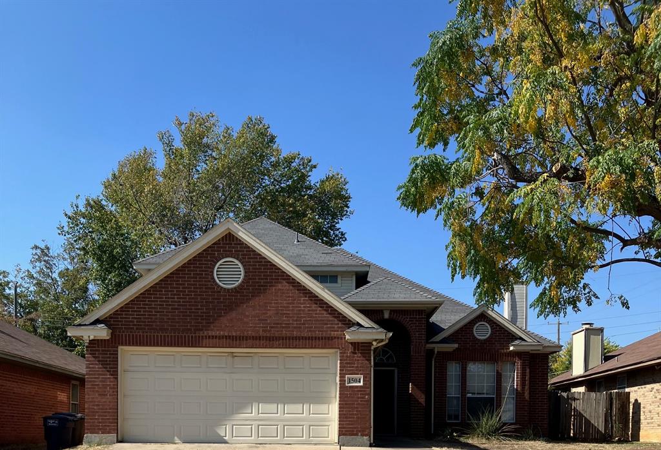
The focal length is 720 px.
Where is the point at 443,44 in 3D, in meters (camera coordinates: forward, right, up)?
(15.80, 2.50, 3.98)

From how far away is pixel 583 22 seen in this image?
15.1 m

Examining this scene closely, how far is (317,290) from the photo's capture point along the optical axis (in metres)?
16.7

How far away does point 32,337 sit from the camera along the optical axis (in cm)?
2619

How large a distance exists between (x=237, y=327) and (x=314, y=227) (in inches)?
1058

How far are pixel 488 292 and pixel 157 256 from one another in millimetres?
11605

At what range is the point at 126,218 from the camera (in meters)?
41.7

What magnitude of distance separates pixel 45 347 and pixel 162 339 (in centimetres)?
1130

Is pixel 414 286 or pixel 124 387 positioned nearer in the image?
pixel 124 387

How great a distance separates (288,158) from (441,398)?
82.1 feet

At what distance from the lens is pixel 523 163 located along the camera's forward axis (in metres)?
16.3

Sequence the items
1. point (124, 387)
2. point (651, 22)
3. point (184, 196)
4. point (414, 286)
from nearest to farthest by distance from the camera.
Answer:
point (651, 22) → point (124, 387) → point (414, 286) → point (184, 196)

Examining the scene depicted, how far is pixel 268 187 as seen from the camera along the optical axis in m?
43.5

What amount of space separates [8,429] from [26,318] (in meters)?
29.2

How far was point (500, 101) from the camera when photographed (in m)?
16.6

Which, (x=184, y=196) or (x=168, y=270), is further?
(x=184, y=196)

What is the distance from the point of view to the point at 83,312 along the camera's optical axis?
1925 inches

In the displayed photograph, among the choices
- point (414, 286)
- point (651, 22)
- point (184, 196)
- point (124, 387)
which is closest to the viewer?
point (651, 22)

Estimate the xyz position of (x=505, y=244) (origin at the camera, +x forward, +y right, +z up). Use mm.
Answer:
(16156, 3935, -444)

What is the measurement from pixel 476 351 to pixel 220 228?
31.3 ft

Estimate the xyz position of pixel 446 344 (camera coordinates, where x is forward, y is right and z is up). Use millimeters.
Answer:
(21547, 3483, -3599)

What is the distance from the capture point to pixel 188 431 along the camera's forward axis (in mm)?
16438

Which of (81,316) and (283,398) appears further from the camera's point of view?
(81,316)
